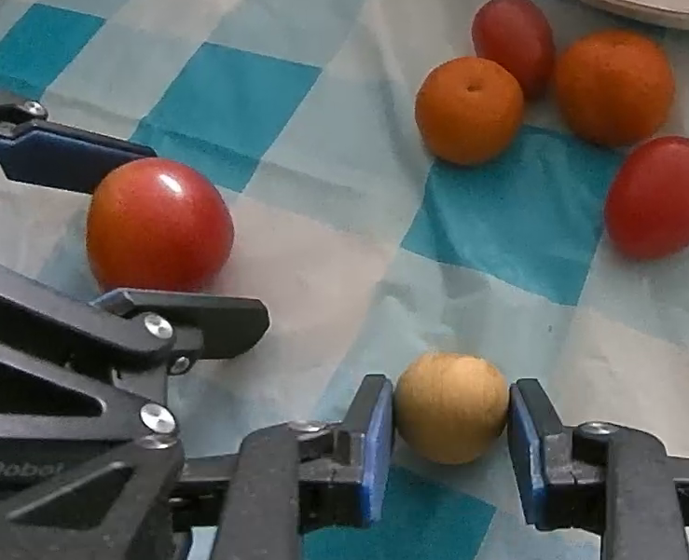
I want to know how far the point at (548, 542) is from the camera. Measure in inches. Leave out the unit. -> 6.0
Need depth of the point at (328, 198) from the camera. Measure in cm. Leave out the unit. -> 21.4
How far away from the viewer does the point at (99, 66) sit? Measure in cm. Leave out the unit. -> 26.7
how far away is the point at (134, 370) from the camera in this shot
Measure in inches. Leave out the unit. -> 5.4
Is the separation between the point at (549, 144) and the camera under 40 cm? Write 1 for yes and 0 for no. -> 1
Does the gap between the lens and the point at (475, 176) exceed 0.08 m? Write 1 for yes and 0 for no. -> 1
